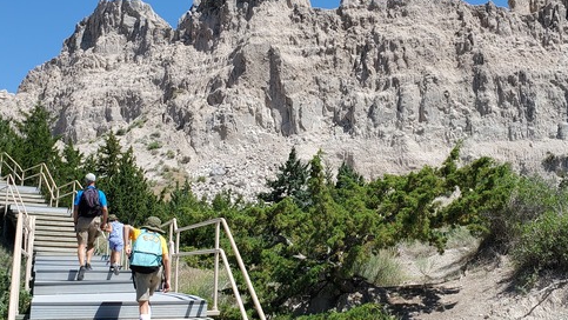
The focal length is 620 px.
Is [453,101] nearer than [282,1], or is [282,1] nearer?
[453,101]

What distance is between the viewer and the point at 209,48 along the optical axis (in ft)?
228

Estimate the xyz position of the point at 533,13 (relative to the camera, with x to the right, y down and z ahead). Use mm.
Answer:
(25887, -15249, 62711)

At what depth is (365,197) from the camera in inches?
467

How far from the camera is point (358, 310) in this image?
9850mm

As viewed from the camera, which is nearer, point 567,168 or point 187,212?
point 187,212

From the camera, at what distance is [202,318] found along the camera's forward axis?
23.6 ft

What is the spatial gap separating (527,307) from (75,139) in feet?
211

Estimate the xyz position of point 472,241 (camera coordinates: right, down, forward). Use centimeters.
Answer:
(443, 193, 1438)

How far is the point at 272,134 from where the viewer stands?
193ft

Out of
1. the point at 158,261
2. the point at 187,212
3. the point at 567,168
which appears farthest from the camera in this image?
the point at 567,168

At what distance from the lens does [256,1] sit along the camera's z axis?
227 ft

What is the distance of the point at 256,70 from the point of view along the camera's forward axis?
203 feet

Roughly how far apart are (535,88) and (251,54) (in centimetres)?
2761

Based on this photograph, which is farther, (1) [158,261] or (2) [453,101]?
(2) [453,101]

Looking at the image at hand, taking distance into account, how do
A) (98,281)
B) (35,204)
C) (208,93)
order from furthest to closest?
(208,93) > (35,204) > (98,281)

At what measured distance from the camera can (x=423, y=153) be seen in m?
54.5

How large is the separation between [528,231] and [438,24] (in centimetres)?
5504

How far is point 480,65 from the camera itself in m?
58.5

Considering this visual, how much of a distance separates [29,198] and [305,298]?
11.8 meters

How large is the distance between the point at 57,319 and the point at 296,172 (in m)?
30.3

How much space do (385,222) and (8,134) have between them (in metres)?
32.5

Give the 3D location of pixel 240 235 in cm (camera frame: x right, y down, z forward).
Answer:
(-79, 139, 1161)
